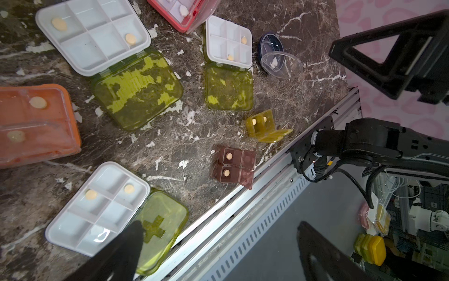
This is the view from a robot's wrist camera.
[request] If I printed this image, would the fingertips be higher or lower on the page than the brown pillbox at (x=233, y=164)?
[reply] The fingertips are lower in the image.
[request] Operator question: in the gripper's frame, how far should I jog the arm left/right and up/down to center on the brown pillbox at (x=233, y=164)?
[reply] To center the brown pillbox at (x=233, y=164) on the tool axis, the gripper moves 0.024 meters to the right and 0.069 meters down.
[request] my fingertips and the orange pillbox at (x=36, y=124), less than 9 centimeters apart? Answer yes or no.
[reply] No
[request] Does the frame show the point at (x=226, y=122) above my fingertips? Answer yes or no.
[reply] Yes.
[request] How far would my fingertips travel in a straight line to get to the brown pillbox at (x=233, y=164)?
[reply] The gap is 0.178 meters.
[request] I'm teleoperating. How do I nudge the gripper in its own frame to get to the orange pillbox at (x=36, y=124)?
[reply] Move the gripper 0.180 meters to the left, 0.031 meters up and 0.083 meters forward.
